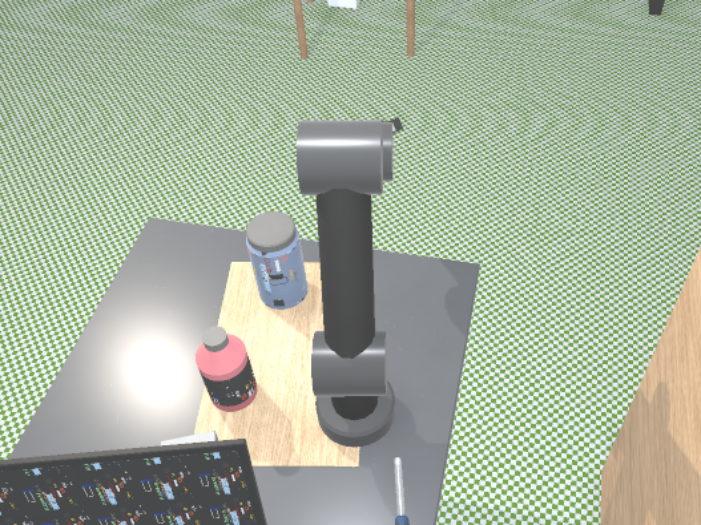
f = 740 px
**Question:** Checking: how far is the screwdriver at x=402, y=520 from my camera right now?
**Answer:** 87.1 cm

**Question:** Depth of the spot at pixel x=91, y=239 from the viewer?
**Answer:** 213.0 cm

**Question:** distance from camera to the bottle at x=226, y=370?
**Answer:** 93.4 cm

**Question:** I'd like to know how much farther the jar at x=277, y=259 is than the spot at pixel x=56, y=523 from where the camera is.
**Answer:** 20.1 cm

